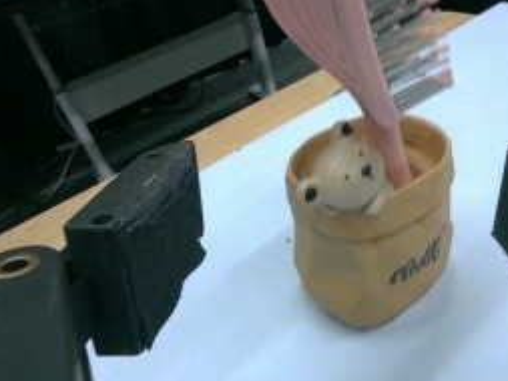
- What gripper opening do I need for the small tan holder located at [374, 239]? No need to be exact.
- About 3 inches
- please estimate depth for the small tan holder located at [374, 239]
No need to be exact.
- About 7 inches
